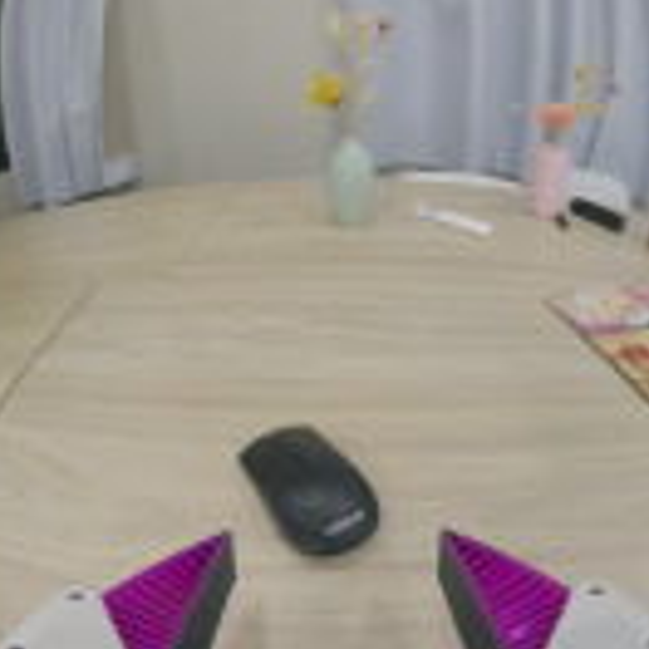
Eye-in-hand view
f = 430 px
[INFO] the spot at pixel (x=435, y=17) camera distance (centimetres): 97
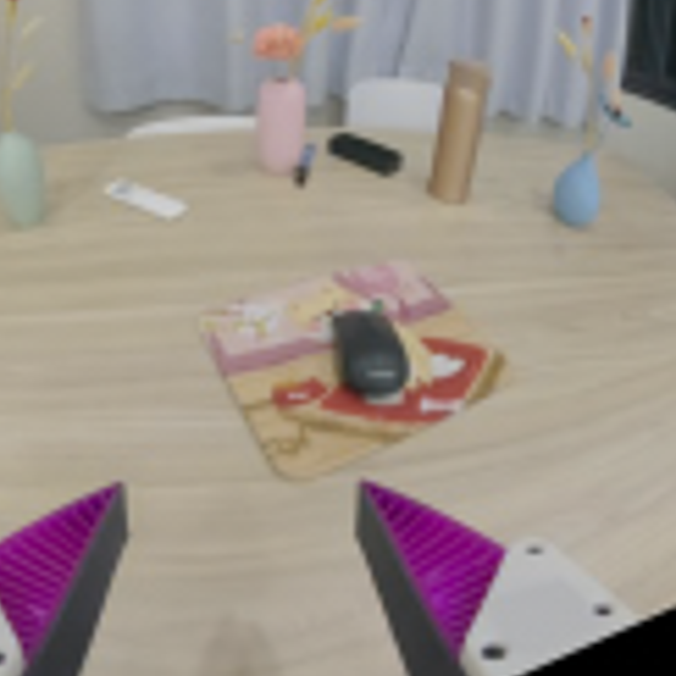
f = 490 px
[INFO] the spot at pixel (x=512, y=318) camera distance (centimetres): 52
